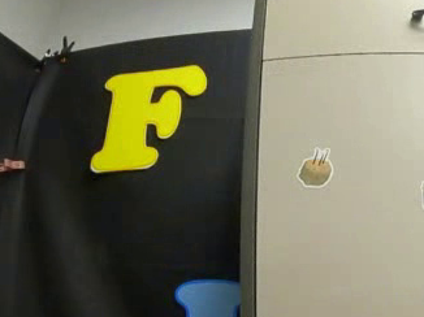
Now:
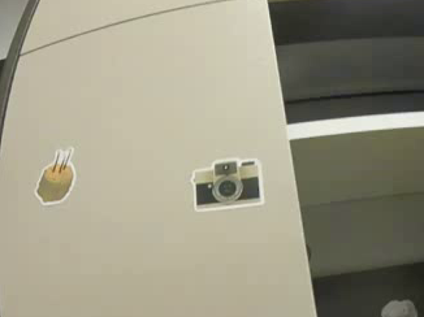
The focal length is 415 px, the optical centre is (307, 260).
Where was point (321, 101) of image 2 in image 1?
out of view
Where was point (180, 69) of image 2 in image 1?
[408, 105]
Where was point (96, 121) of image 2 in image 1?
[347, 133]
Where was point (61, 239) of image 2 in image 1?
[319, 216]
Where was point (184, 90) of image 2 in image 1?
[413, 122]
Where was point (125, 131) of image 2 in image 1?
[371, 145]
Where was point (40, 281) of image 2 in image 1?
[298, 243]
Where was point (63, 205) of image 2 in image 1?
[320, 190]
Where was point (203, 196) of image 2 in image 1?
out of view
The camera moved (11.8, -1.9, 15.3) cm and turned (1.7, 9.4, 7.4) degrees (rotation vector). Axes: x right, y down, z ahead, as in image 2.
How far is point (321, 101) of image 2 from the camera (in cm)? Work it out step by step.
In image 1: out of view, so can't triangulate
Depth by eye: about 60.5 cm
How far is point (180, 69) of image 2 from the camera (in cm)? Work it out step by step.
In image 1: (408, 105)
Lens distortion: too large to triangulate
Depth by eye: about 28.8 cm
